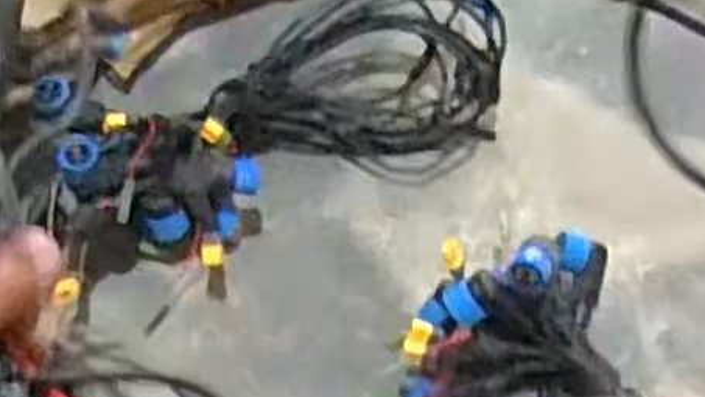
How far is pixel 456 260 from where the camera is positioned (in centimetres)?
82.1

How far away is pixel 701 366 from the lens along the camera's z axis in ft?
2.963

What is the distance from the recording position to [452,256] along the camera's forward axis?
82.2 centimetres

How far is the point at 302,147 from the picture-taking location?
97.0 cm

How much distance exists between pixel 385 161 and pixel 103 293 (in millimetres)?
264

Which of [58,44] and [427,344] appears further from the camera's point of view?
[58,44]

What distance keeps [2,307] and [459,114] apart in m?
0.711

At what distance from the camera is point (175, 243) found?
35.02 inches

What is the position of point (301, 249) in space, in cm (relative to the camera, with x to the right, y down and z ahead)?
(-4.3, 4.3, 93.7)

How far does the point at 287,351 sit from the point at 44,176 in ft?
0.788

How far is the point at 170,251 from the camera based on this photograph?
0.895 metres

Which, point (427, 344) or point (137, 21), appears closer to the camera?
point (427, 344)

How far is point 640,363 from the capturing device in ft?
2.949

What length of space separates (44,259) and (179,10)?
2.306ft

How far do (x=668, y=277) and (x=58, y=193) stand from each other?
49.1cm

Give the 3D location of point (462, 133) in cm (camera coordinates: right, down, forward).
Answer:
(9.4, -5.7, 97.9)

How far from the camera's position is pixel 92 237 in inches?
35.14

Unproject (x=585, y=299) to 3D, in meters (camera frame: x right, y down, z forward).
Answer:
(0.174, 0.075, 0.865)

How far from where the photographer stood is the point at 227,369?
0.872 metres

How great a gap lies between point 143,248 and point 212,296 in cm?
6.8

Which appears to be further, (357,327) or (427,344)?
(357,327)
